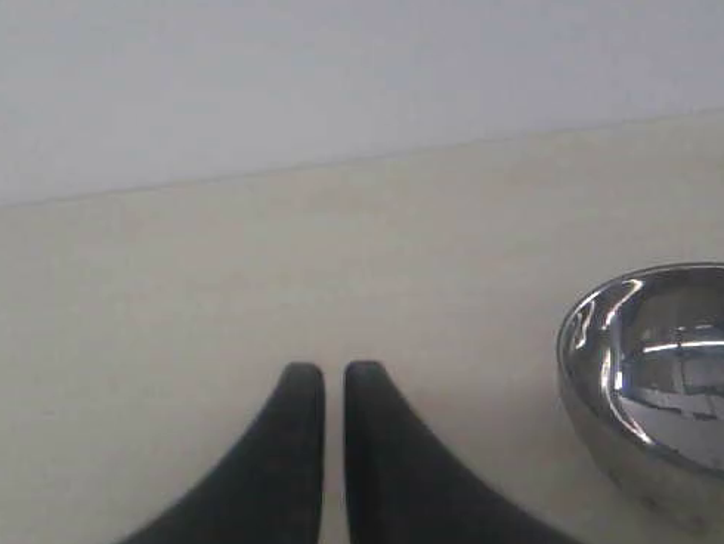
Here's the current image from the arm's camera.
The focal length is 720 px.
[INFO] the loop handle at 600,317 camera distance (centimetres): Can't see any loop handle.
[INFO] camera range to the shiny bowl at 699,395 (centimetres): 37
